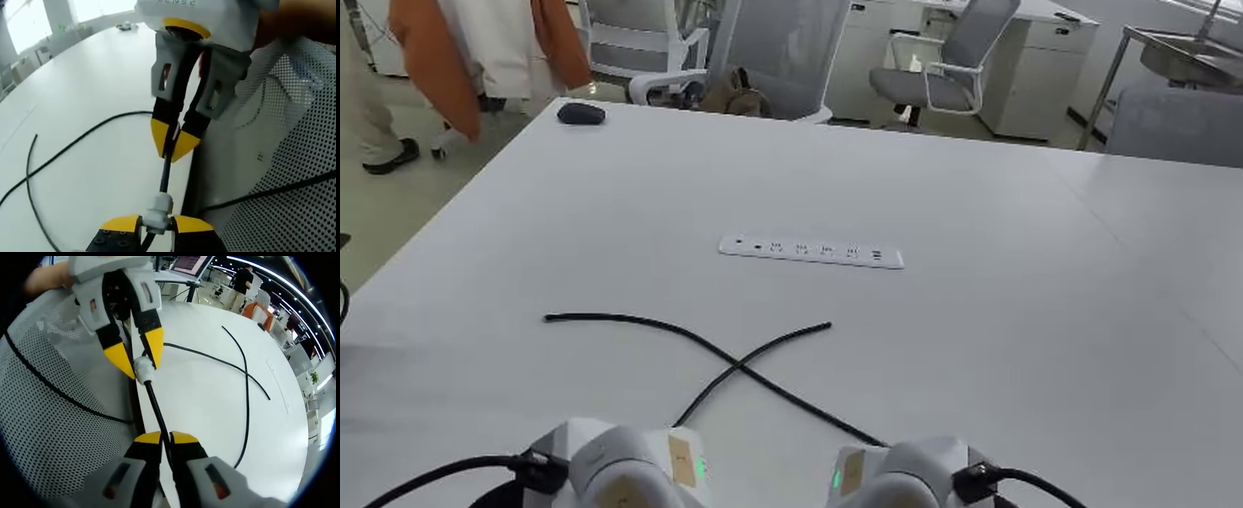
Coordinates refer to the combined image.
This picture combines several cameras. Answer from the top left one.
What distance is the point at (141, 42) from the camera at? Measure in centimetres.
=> 83.5 cm
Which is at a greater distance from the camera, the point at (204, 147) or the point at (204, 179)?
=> the point at (204, 147)
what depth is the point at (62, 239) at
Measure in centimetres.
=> 15.8 cm
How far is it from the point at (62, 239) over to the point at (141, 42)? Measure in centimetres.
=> 95.3 cm
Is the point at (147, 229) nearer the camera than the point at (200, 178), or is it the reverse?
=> the point at (147, 229)
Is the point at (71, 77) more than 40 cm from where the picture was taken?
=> yes
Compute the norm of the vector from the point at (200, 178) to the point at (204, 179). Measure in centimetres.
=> 0.7 cm
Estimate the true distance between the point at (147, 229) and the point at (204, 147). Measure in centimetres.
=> 20.3 cm
